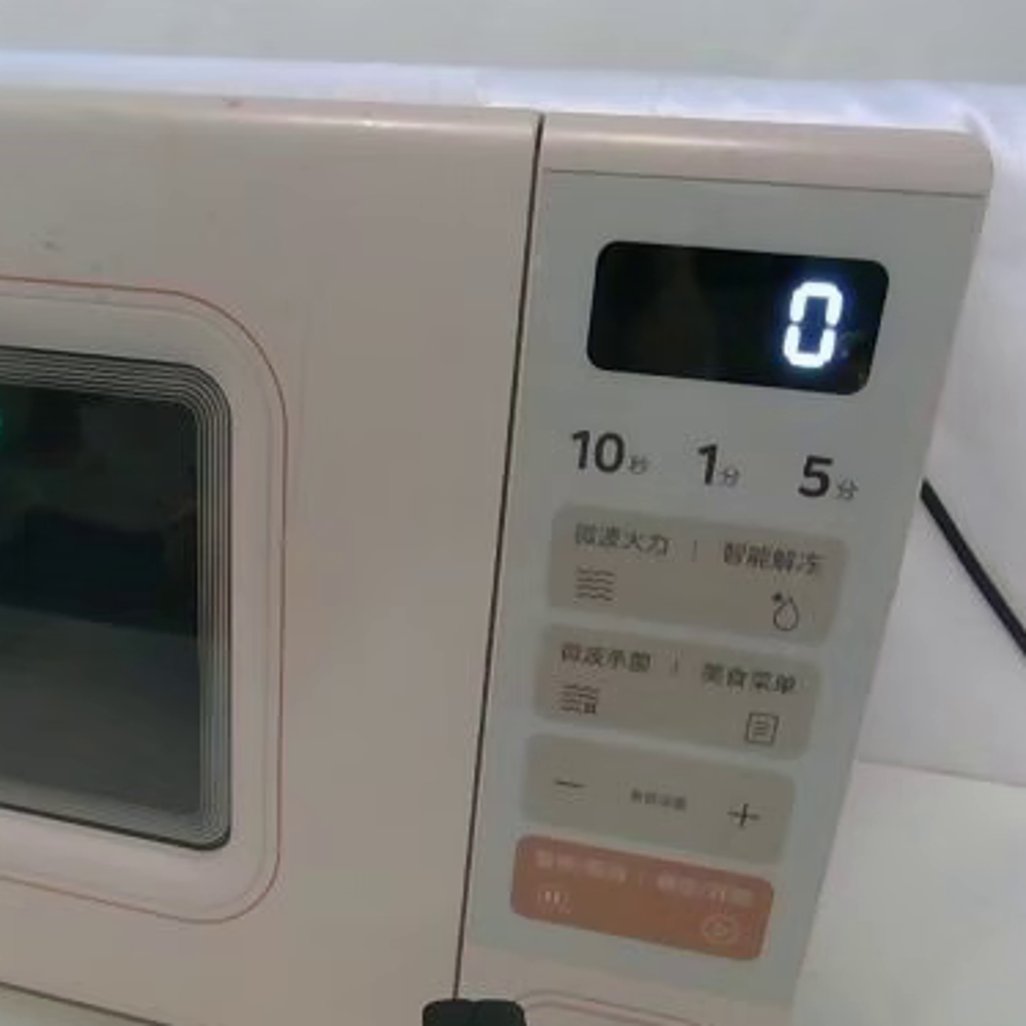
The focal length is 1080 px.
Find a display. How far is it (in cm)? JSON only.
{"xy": [698, 314], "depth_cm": 20.5}
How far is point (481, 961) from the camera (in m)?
0.270
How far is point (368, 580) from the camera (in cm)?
24.2
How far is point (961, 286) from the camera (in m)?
0.192
